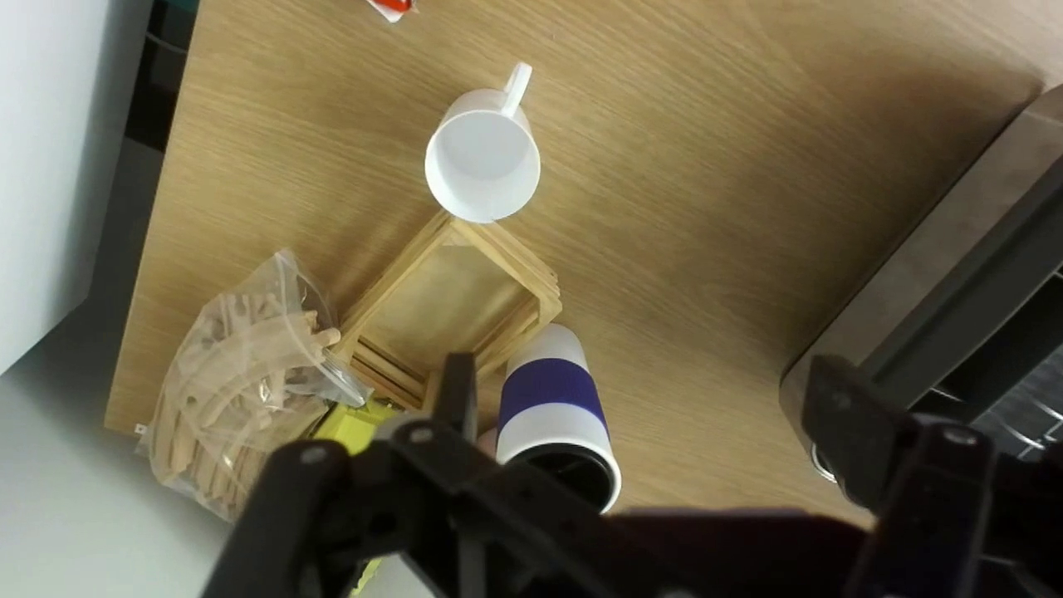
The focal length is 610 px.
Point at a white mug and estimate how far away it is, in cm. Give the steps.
Pixel: (482, 156)
Opposite edges: (427, 149), (533, 140)
Apparent size = √((533 - 427)² + (149 - 140)²) = 106 px
Physical size ≈ 6.6 cm
Depth = focal length × physical size / apparent size = 610 × 6.6 / 106 = 38.0 cm
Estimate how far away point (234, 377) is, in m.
0.476
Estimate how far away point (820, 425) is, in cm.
15.3
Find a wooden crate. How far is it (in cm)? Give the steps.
Pixel: (462, 296)
Opposite edges: (379, 391), (517, 241)
Apparent size = √((517 - 379)² + (391 - 241)²) = 204 px
Physical size ≈ 17.4 cm
Depth = focal length × physical size / apparent size = 610 × 17.4 / 204 = 52.0 cm
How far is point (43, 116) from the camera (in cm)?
46.0
